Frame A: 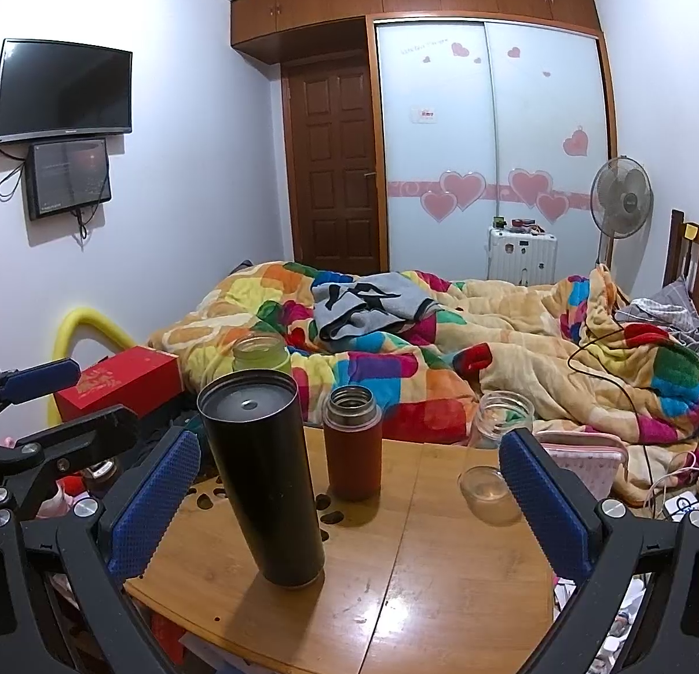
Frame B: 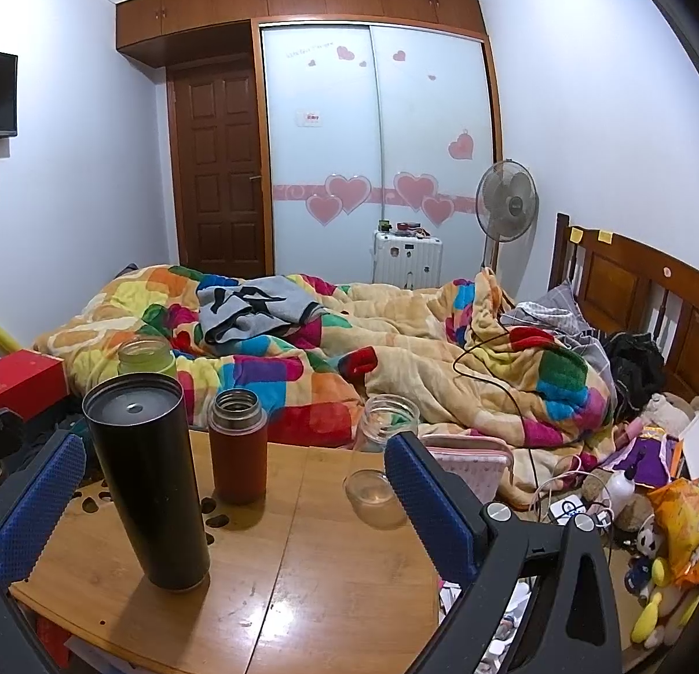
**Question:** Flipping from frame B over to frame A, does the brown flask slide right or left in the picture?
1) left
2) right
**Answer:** 2

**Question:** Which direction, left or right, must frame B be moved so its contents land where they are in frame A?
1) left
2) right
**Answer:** 2

